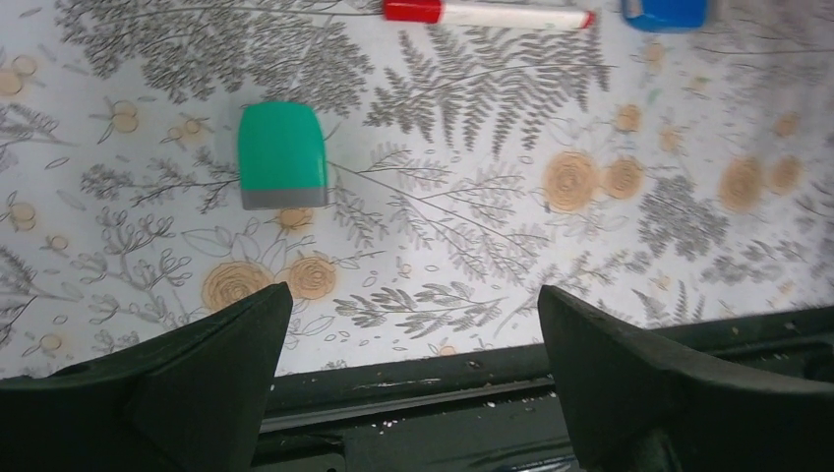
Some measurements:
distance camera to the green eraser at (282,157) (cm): 20.9
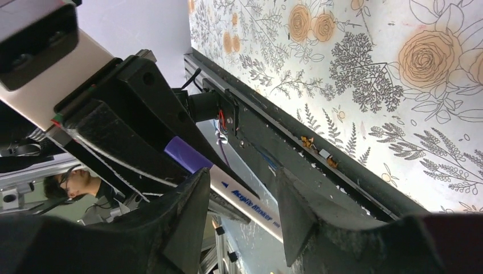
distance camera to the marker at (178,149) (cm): 15.0
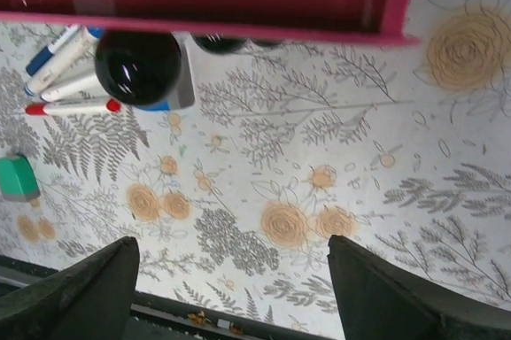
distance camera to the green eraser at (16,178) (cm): 42.7
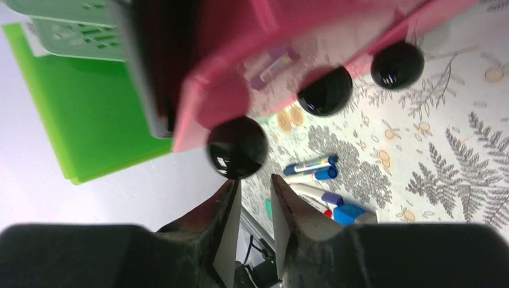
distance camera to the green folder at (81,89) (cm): 39.5
